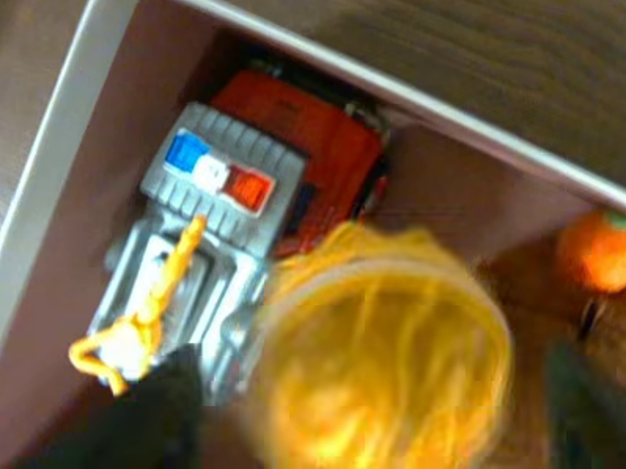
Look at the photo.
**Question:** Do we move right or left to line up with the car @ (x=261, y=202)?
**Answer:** To reach the car @ (x=261, y=202), the hand has to go left.

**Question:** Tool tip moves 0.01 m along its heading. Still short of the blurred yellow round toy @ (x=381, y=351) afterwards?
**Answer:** Yes.

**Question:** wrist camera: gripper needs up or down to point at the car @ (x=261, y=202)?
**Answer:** For the fingers to point right at the car @ (x=261, y=202), the wrist-cam view says move up.

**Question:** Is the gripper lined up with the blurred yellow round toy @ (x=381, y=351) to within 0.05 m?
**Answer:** Yes.

